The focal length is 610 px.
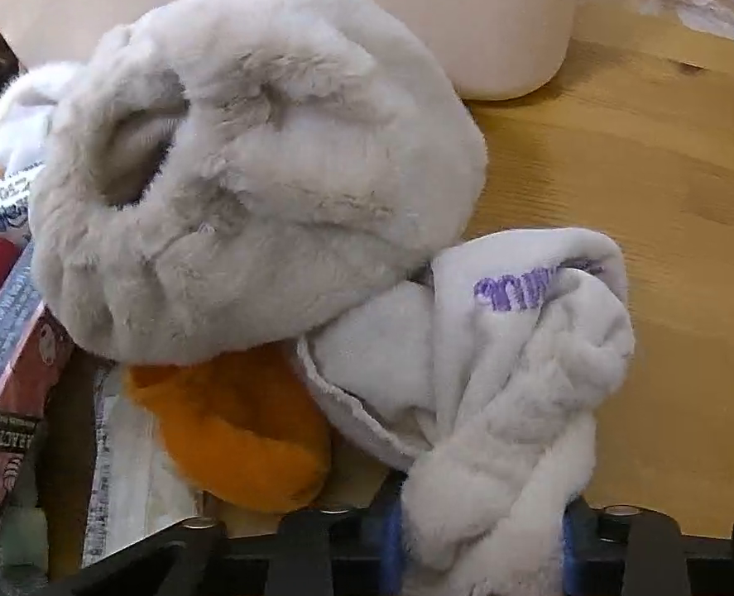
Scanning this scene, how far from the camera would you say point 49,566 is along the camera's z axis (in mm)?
172

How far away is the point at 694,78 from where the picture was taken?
0.24 meters

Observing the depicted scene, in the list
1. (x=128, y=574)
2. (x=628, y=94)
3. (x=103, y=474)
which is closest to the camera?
(x=128, y=574)

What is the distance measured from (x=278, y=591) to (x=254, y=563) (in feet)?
0.05

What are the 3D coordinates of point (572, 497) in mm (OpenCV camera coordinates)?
(37, 36, 103)

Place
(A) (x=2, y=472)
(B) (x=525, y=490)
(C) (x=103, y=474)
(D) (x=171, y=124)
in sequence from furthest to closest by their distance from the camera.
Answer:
(C) (x=103, y=474)
(A) (x=2, y=472)
(D) (x=171, y=124)
(B) (x=525, y=490)

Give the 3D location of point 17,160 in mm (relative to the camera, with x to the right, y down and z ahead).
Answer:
(-144, -56, 218)

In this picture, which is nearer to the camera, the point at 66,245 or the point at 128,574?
the point at 128,574

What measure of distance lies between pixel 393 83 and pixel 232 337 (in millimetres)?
66

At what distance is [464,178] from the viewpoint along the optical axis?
5.62 inches

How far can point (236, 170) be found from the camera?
4.62 inches

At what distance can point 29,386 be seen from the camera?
0.526 feet

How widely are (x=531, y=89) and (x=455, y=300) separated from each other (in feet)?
0.47

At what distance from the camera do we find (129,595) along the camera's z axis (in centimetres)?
7.4

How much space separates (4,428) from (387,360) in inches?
4.40

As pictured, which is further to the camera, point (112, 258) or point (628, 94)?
point (628, 94)

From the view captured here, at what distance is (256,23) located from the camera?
109mm

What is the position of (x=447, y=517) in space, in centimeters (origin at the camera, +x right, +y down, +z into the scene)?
(1.3, 3.8, 10.1)

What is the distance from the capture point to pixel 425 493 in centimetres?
10.4

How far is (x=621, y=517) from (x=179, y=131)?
4.32 inches

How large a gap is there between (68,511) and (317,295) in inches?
4.97

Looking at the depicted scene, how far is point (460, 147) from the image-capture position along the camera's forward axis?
14.1 centimetres

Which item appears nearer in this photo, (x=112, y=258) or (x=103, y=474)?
(x=112, y=258)
